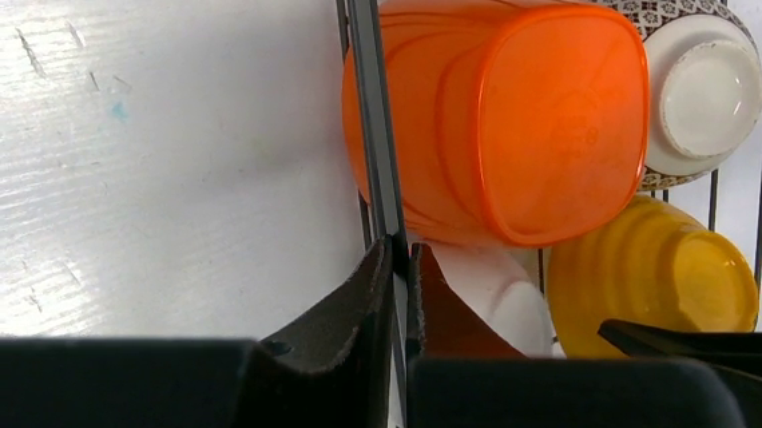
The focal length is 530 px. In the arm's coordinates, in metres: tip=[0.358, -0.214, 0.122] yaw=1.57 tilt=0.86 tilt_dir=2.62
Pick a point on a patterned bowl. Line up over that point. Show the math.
Patterned bowl: at (709, 83)
Spot straight below the gripper: (299, 194)
Offset right in the image ≈ 0.161 m
Offset up in the image ≈ 0.052 m
Image right, in the arm's axes = (cos(yaw), sin(yaw)) = (cos(1.57), sin(1.57)) = (0.001, 1.000)
Image up, in the arm's axes = (-sin(yaw), cos(yaw)) = (-1.000, 0.001)
Move = offset right · image right + offset up · image up = 0.161 · (0.001, 1.000) + 0.052 · (-1.000, 0.001) = (-0.052, 0.161) m
Goal = tip + move = (0.358, -0.214) + (-0.052, 0.161) = (0.306, -0.053) m
Distance to move = √((-0.052)² + 0.161²) = 0.169 m
Lined up before moving (within 0.02 m)? 0.169 ≥ 0.02, so no
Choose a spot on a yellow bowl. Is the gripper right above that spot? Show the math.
Yellow bowl: at (651, 268)
Spot straight below the gripper: (299, 194)
Offset right in the image ≈ 0.140 m
Offset up in the image ≈ -0.032 m
Image right, in the arm's axes = (cos(yaw), sin(yaw)) = (cos(1.57), sin(1.57)) = (0.001, 1.000)
Image up, in the arm's axes = (-sin(yaw), cos(yaw)) = (-1.000, 0.001)
Move = offset right · image right + offset up · image up = 0.140 · (0.001, 1.000) + (-0.032) · (-1.000, 0.001) = (0.032, 0.140) m
Goal = tip + move = (0.358, -0.214) + (0.032, 0.140) = (0.390, -0.074) m
Distance to move = √(0.032² + 0.140²) = 0.144 m
Lined up (within 0.02 m)? 0.144 ≥ 0.02, so no
